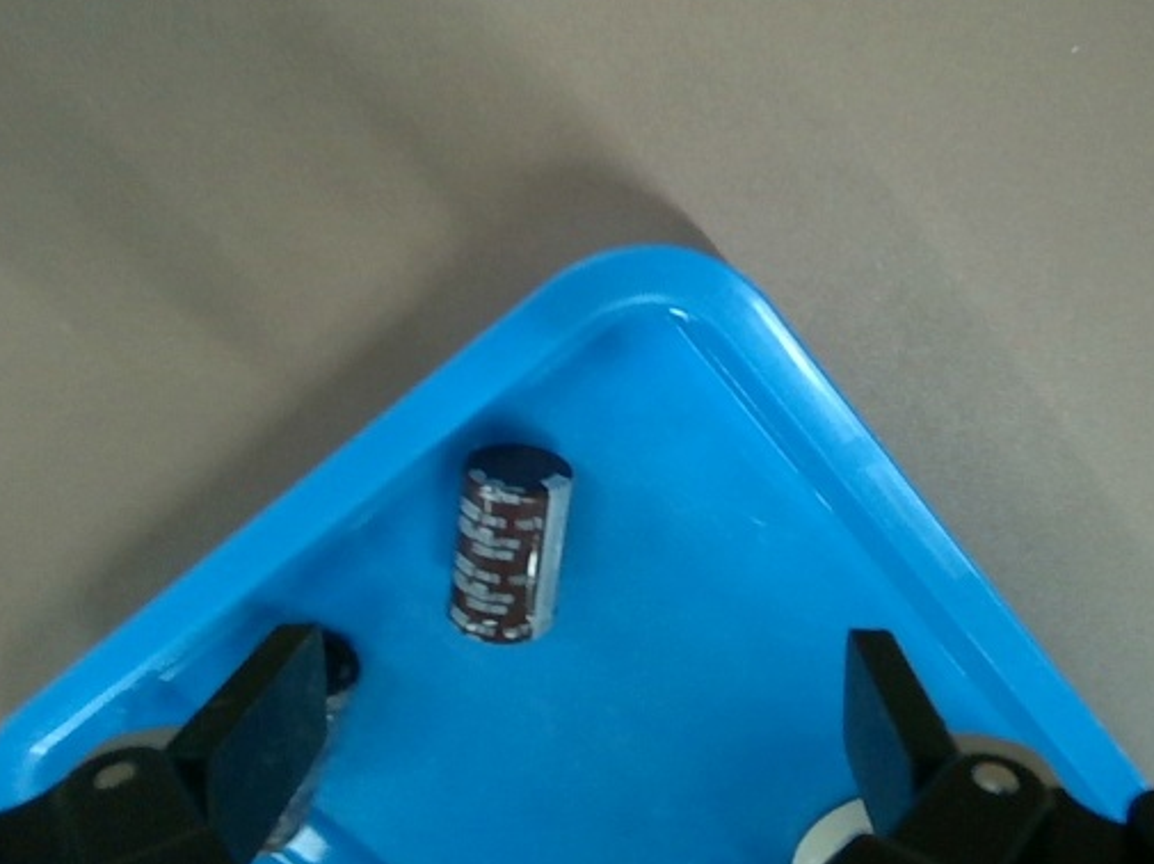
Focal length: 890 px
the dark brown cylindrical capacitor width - 2.6 centimetres
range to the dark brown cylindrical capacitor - 22.3 centimetres
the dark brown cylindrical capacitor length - 5.1 centimetres
